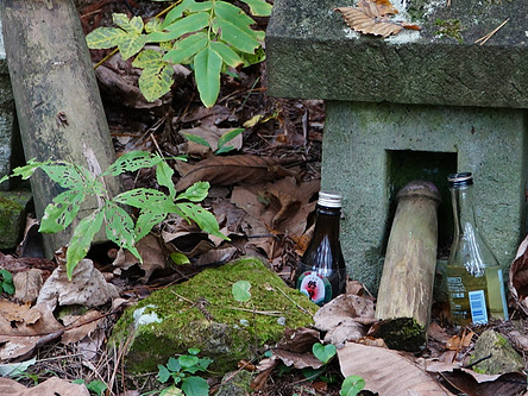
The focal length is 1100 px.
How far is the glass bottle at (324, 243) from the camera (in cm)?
305.3
